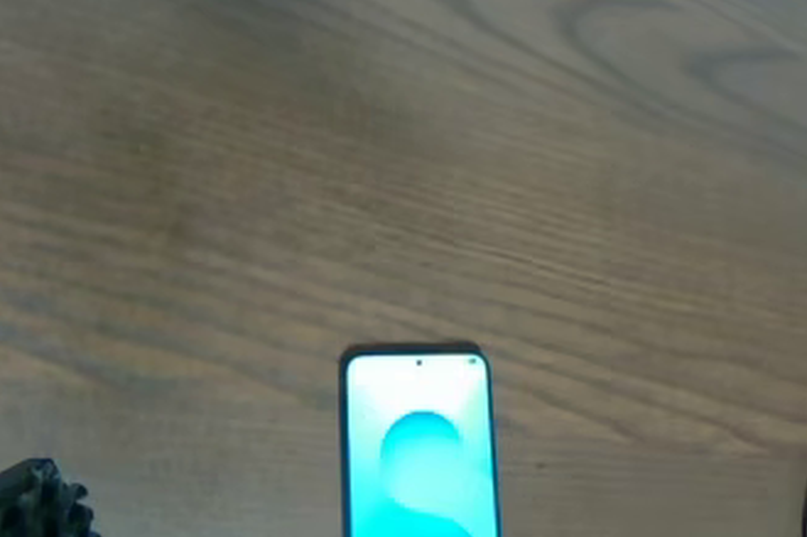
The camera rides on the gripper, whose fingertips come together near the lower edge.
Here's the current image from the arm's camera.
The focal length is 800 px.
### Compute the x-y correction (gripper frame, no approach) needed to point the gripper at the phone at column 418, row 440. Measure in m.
left: 0.019, down: 0.176

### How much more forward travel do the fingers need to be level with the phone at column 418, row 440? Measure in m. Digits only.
0.219

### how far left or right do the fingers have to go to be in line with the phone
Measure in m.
left: 0.019

